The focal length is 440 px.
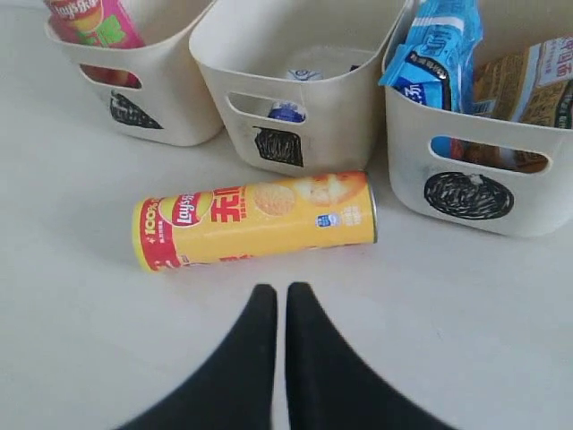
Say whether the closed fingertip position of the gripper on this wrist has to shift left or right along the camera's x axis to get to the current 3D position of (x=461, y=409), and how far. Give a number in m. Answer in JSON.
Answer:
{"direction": "right", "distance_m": 0.128}

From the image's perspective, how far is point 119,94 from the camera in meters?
0.48

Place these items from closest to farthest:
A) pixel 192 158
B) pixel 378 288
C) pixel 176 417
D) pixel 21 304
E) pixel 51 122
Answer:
pixel 176 417 → pixel 378 288 → pixel 21 304 → pixel 192 158 → pixel 51 122

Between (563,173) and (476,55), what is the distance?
239 mm

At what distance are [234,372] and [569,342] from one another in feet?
1.17

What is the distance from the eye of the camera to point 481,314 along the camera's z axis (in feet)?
1.19

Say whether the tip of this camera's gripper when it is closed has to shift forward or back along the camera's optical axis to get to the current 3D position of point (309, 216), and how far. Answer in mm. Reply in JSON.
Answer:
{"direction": "forward", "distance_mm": 258}

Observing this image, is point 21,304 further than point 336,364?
Yes

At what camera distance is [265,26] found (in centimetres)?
51.2

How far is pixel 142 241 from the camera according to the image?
38.9 cm

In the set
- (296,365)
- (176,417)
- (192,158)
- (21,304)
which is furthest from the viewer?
(192,158)

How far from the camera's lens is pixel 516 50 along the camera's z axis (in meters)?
0.48

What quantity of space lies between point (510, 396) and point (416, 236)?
5.83 inches

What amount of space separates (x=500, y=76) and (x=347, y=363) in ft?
1.49

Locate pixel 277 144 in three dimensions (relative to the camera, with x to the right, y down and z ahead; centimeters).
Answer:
(-0.7, -5.1, 43.2)

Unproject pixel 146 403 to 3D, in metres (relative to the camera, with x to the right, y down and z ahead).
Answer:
(-0.112, 0.167, 0.361)

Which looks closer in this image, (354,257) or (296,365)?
(296,365)

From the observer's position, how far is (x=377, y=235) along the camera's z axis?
15.20 inches

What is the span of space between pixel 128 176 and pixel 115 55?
0.512ft

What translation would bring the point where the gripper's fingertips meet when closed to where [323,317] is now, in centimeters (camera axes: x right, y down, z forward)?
(0.9, -0.6, -2.5)

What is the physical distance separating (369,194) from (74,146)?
408 millimetres

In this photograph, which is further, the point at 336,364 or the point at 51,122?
the point at 51,122

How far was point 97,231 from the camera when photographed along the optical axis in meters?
0.48

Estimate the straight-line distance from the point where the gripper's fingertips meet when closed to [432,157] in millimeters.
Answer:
266

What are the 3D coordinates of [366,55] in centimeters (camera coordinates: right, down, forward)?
(10.2, -17.6, 55.4)

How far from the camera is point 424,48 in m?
0.32

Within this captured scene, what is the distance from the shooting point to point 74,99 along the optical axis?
644mm
